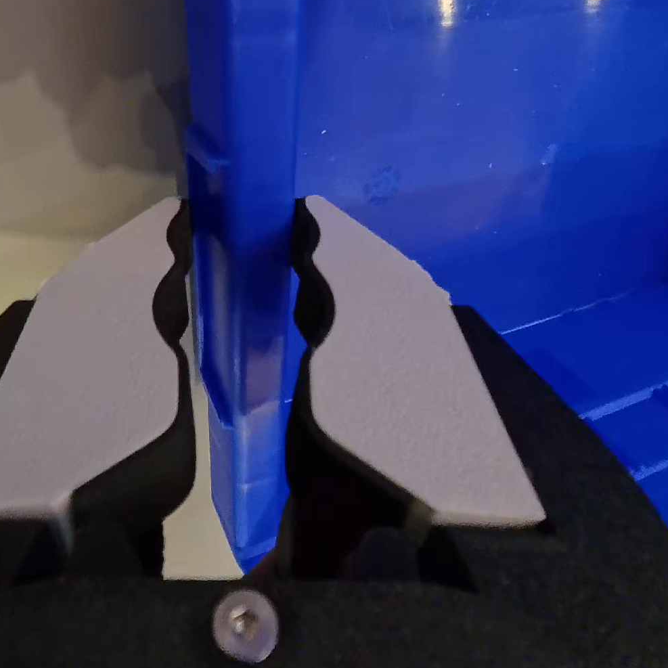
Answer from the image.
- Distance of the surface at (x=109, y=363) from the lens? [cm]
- 7.8 cm
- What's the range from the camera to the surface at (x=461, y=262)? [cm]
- 23.0 cm
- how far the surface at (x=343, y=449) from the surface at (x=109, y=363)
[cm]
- 3.5 cm
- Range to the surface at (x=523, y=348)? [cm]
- 27.2 cm
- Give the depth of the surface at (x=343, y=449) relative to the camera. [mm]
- 73 mm
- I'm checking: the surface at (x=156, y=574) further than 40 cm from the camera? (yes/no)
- no
